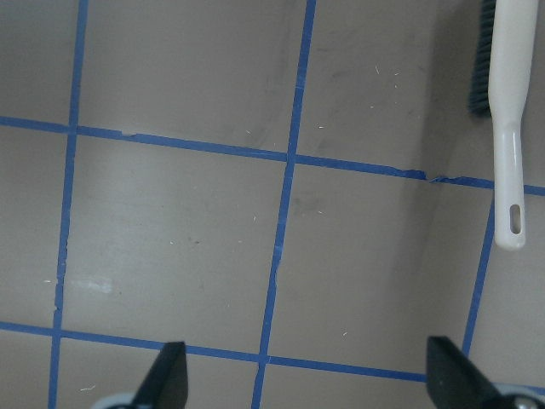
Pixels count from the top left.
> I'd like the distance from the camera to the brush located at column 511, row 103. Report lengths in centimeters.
38.4 centimeters
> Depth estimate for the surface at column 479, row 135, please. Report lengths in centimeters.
44.0 centimeters
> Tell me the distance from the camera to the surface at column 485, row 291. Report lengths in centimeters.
46.3 centimeters
